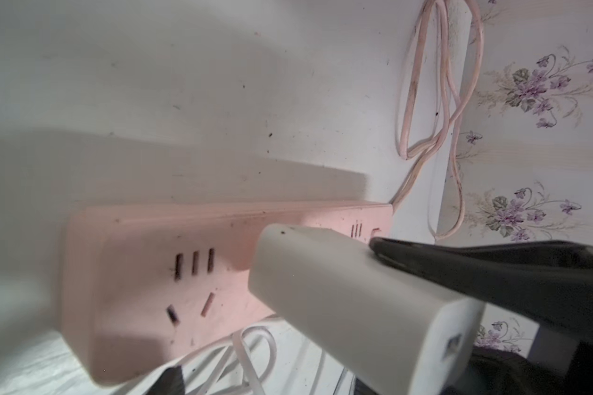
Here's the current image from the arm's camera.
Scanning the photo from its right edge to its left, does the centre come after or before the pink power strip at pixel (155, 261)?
before
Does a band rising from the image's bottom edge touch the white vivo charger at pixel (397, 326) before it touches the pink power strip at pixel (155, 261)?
yes
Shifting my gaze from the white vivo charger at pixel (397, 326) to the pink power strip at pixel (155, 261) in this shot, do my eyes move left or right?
left
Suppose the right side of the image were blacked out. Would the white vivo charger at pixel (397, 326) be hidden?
yes
